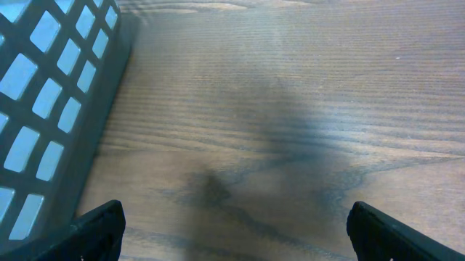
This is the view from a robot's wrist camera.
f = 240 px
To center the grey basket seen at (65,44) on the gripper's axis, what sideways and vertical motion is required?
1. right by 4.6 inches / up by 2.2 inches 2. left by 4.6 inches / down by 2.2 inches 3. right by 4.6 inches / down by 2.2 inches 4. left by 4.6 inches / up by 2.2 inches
4
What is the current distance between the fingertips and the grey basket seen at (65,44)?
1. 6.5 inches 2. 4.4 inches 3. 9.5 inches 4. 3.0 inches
1
